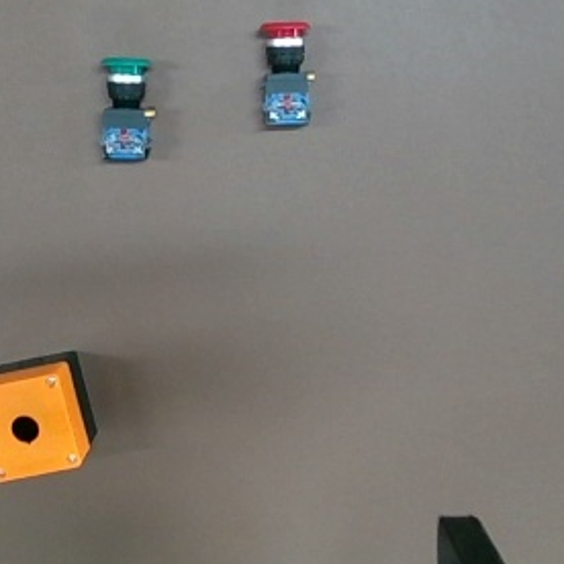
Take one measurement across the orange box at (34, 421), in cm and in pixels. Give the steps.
True span ≈ 8.8 cm
Endpoints: (21, 362), (46, 472)
Span in pixels = sqrt((46 - 21)^2 + (472 - 362)^2) = 113 px
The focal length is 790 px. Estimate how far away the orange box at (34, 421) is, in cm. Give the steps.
Distance from the camera = focal length * true span / span in pixels = 790 * 8.8 / 113 = 61.5 cm
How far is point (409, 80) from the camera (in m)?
0.626
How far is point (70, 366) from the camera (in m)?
0.646
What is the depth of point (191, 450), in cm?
68.0
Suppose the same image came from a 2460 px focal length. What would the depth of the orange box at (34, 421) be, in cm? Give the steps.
Distance from the camera = focal length * true span / span in pixels = 2460 * 8.8 / 113 = 191.6 cm
